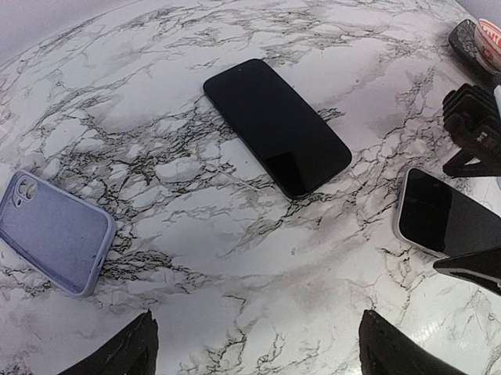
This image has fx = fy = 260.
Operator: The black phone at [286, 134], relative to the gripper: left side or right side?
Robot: Right.
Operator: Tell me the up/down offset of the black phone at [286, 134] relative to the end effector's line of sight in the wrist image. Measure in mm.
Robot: 40mm up.
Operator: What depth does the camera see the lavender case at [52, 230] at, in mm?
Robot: 189mm.
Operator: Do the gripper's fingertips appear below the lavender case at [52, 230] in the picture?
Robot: Yes.
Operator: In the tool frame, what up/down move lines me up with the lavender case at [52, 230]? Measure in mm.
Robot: 22mm down.
